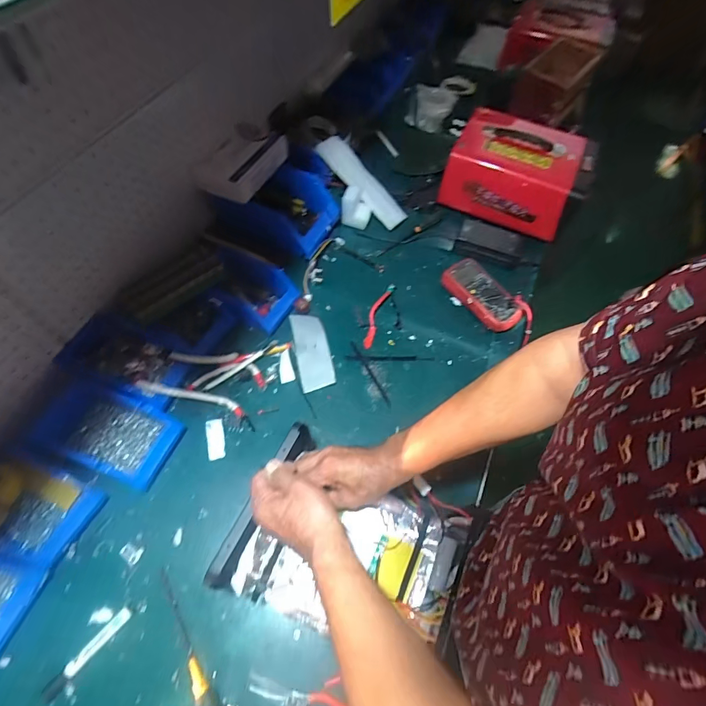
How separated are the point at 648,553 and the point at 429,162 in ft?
3.52

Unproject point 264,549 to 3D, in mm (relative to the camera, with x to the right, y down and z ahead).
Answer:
(-116, 259, 521)

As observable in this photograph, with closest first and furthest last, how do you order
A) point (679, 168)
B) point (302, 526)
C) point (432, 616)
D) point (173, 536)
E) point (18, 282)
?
point (302, 526) < point (432, 616) < point (18, 282) < point (173, 536) < point (679, 168)

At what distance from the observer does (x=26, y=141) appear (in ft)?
1.58

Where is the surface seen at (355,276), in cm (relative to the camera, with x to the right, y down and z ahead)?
(0.5, -17.3, 89.4)

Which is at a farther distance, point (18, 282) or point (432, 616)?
point (18, 282)

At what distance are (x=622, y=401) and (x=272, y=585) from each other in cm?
47.4

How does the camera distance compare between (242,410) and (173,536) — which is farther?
(242,410)

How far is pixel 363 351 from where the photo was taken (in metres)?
0.79

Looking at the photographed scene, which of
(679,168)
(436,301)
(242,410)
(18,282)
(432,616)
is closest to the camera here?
(432,616)

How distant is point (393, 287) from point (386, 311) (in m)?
0.07

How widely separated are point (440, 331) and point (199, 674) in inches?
26.68

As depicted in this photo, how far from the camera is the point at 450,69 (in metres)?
1.48

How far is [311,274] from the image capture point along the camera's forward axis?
85.9cm

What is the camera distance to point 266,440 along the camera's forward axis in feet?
2.28

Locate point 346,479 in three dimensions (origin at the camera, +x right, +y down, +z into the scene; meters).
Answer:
(-0.008, 0.156, 0.490)

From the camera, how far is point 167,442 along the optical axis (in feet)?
2.12

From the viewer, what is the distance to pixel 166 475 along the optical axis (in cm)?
64.9

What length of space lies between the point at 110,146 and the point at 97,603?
25.89 inches

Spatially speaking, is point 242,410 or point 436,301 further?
point 436,301

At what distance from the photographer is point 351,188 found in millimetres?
914

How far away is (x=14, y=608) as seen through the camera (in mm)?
538

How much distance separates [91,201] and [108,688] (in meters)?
0.68
